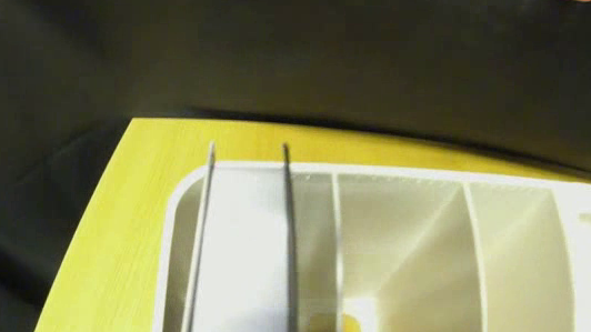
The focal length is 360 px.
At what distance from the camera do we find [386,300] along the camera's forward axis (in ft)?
0.927

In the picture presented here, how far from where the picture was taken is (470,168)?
1.387 ft

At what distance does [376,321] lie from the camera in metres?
0.286

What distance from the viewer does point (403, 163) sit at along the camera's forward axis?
1.359 feet
